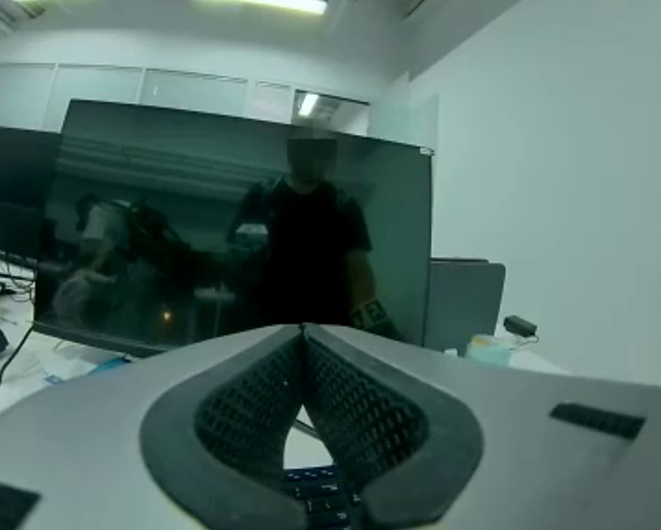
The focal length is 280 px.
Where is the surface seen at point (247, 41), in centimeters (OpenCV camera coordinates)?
(-100.8, -271.1, 261.2)

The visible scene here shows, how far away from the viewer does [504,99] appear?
1.66 metres

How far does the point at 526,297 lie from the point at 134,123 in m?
2.03

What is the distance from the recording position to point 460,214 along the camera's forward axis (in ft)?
7.11

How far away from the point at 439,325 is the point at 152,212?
61.8 cm

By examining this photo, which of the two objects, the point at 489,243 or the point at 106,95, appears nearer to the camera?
the point at 489,243

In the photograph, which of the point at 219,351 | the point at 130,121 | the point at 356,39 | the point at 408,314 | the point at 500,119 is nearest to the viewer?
the point at 219,351

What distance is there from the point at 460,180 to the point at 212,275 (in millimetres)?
2270

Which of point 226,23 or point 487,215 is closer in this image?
point 487,215

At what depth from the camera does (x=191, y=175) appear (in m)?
0.38

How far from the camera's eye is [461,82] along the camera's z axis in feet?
6.73

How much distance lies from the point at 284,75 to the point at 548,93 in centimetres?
284.2

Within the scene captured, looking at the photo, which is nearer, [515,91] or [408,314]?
[408,314]

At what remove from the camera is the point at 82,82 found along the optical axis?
2.20 m

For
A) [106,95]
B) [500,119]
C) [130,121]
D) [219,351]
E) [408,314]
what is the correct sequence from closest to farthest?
[219,351]
[130,121]
[408,314]
[500,119]
[106,95]

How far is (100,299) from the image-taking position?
0.37 metres

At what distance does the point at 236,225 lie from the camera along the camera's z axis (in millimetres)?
406

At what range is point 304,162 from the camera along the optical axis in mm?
418

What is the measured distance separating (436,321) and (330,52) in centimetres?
362.2

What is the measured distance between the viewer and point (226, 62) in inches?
103.81

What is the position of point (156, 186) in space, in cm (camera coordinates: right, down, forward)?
(-26.7, -11.0, 36.8)

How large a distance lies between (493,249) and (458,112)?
4.111ft

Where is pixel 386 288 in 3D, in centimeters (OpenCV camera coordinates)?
(9.3, 4.0, 48.2)
